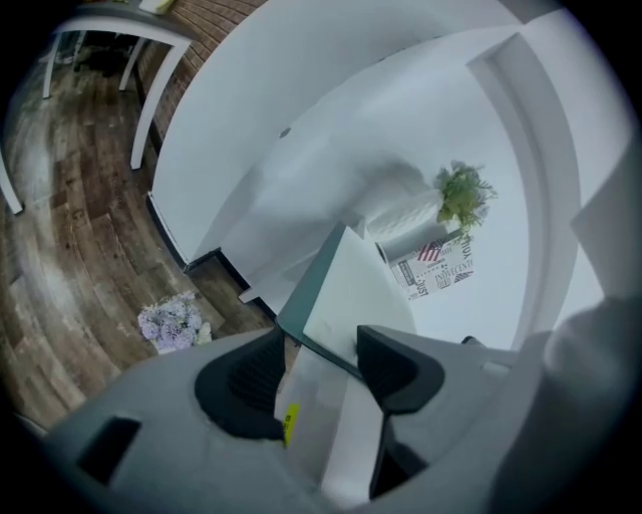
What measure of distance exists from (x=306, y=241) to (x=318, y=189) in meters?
0.19

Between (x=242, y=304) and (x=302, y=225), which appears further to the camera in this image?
(x=242, y=304)

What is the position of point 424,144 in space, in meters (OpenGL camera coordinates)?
(0.288, 0.308, -0.317)

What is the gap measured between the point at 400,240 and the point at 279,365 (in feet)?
1.57

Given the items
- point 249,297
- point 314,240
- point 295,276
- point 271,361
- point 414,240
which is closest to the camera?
point 271,361

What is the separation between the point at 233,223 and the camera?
2.009ft

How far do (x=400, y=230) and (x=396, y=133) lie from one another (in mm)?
277

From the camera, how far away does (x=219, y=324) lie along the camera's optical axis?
63.3 centimetres

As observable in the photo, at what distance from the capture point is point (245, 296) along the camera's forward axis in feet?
2.51

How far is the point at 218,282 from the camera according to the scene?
0.72 meters

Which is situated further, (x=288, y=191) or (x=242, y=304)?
(x=242, y=304)

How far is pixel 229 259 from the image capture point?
72.8cm

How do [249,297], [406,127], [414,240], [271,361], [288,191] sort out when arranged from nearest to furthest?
[271,361]
[406,127]
[414,240]
[288,191]
[249,297]

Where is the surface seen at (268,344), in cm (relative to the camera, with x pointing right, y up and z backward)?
(-3.5, -5.9, -8.7)

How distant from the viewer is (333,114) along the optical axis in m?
0.33

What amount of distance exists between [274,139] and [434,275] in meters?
0.57

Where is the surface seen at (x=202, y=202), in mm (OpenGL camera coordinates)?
(-354, 155, -368)

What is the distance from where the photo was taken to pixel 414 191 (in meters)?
0.39

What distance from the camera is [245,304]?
79.2 centimetres

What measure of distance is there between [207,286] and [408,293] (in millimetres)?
910

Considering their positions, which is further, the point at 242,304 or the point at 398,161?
the point at 242,304

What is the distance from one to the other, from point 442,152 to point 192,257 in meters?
0.96

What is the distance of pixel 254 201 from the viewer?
0.54 meters
